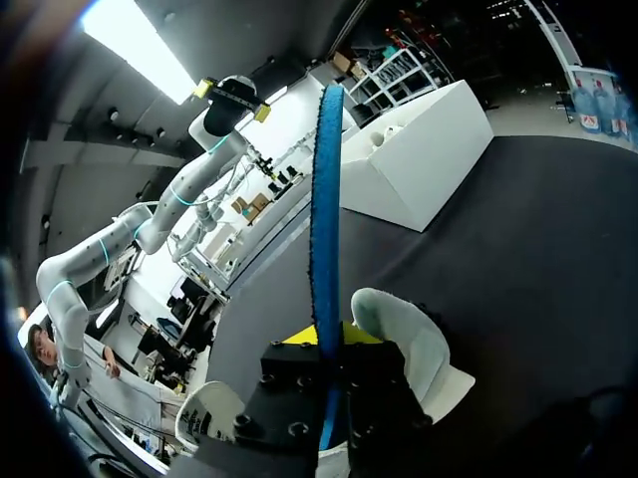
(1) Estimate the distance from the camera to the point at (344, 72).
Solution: 3.52 m.
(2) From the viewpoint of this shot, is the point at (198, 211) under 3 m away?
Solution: Yes.
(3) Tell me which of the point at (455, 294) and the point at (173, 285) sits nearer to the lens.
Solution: The point at (455, 294).
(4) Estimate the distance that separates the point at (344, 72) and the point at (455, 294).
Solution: 5.16 m.
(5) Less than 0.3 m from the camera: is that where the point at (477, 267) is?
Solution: Yes.
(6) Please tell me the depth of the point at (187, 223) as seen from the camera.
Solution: 3.73 m.
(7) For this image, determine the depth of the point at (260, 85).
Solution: 3.44 m.
